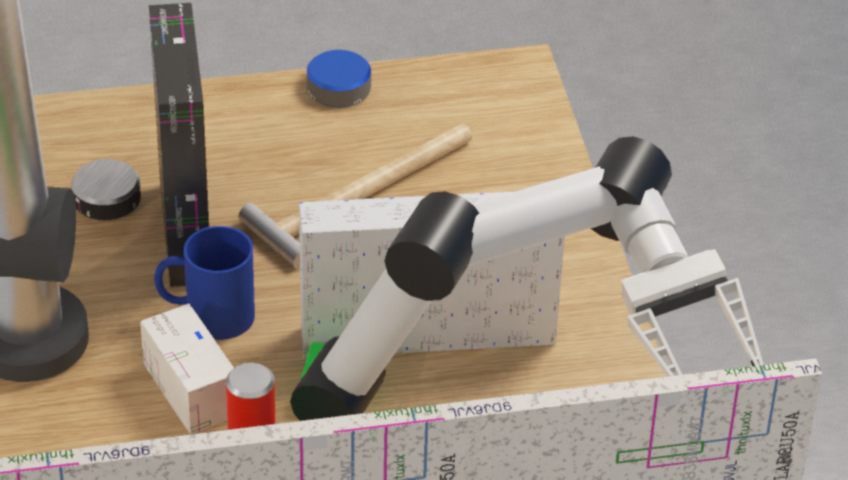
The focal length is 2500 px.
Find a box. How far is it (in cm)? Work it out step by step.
Position in the image: (187, 367)
Edge pixels: (155, 316), (224, 420)
Size in pixels = √((224 - 155)² + (420 - 316)²) = 125 px
Actual size ≈ 14.5 cm
Depth = focal length × actual size / size in pixels = 2500 × 14.5 / 125 = 290.0 cm
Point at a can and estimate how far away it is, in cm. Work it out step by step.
Position in the image: (338, 78)
Edge pixels: (306, 78), (370, 78)
Size in pixels = 370 - 306 = 64 px
Actual size ≈ 8.3 cm
Depth = focal length × actual size / size in pixels = 2500 × 8.3 / 64 = 324.2 cm
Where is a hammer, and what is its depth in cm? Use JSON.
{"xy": [354, 190], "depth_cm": 310.6}
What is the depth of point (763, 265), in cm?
405.5
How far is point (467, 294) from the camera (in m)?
2.877
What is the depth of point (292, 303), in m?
2.989
